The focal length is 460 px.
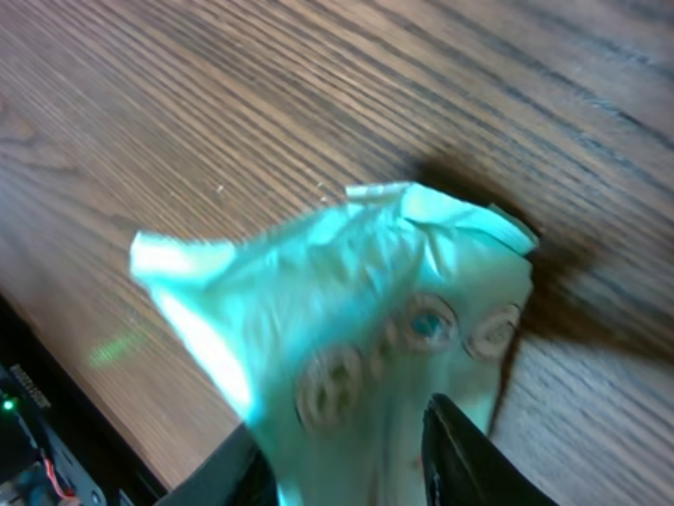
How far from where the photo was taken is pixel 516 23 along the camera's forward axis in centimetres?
7.9

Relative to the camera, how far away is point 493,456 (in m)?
0.066

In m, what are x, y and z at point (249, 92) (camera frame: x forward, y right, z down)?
(0.126, -0.024, -0.044)

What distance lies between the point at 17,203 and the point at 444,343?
0.924 ft

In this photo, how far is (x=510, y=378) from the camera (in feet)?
0.351

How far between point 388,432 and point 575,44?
0.254 ft

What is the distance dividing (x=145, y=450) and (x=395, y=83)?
11.62 inches

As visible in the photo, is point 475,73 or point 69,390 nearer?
point 475,73

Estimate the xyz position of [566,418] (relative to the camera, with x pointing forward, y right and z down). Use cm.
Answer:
(10.2, 5.3, 3.8)

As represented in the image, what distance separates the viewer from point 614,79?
7.3 centimetres

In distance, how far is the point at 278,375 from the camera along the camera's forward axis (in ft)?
0.255

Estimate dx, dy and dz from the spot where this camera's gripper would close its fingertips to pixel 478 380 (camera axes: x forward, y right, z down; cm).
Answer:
(0.8, 2.9, -0.5)

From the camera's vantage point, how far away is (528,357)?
10.2 centimetres

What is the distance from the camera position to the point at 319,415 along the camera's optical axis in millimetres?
79

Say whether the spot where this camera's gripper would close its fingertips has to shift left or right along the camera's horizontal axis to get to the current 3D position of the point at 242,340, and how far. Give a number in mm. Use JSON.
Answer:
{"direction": "left", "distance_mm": 20}

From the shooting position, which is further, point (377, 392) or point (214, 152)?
point (214, 152)

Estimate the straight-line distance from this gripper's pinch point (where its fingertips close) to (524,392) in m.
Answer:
0.042

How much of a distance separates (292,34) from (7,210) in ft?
0.874

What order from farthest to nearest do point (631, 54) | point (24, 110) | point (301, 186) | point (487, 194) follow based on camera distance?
point (24, 110)
point (301, 186)
point (487, 194)
point (631, 54)

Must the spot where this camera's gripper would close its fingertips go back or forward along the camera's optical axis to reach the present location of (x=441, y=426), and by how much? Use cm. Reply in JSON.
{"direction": "back", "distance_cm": 1.7}

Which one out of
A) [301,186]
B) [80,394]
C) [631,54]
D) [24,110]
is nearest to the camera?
[631,54]

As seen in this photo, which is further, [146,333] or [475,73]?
[146,333]

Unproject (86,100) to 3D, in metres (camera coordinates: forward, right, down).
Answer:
(0.181, -0.098, -0.060)

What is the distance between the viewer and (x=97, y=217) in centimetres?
21.3

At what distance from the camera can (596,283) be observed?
8.7 cm

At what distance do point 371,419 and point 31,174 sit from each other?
0.241 metres

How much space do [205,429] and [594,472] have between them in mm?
180
